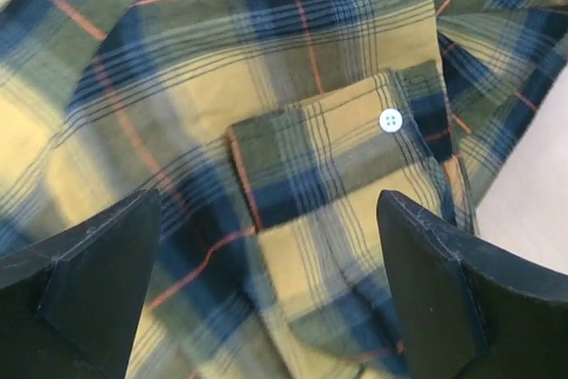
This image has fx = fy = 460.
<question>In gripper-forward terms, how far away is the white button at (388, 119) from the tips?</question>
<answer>~3.2 inches</answer>
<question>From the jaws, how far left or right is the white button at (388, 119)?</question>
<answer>2.4 inches right</answer>
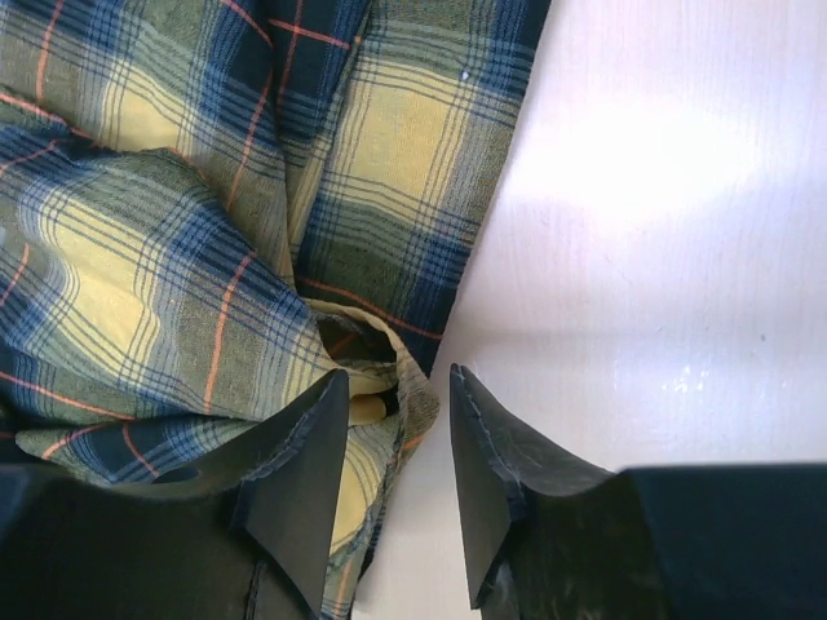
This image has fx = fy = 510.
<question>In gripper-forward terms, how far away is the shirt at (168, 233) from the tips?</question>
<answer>~1.9 inches</answer>
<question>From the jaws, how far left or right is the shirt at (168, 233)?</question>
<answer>3.0 inches left</answer>
